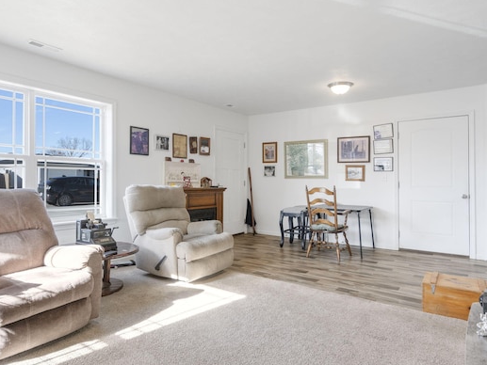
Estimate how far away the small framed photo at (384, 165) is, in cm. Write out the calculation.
Edges: (373, 164), (393, 164)
Actual size ≈ 32.9 cm
Size in pixels = 393 - 373 = 20 px
Focal length ≈ 330 px
Depth = focal length × actual size / size in pixels = 330 × 32.9 / 20 = 542.9 cm
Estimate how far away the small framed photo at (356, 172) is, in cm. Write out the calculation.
Edges: (345, 173), (365, 173)
Actual size ≈ 34.4 cm
Size in pixels = 365 - 345 = 20 px
Depth = focal length × actual size / size in pixels = 330 × 34.4 / 20 = 567.6 cm
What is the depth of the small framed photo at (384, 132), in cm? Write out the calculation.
Edges: (372, 131), (393, 131)
Actual size ≈ 33.7 cm
Size in pixels = 393 - 372 = 21 px
Depth = focal length × actual size / size in pixels = 330 × 33.7 / 21 = 529.6 cm
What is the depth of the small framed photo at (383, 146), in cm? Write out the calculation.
Edges: (372, 146), (393, 146)
Actual size ≈ 33.5 cm
Size in pixels = 393 - 372 = 21 px
Depth = focal length × actual size / size in pixels = 330 × 33.5 / 21 = 526.4 cm
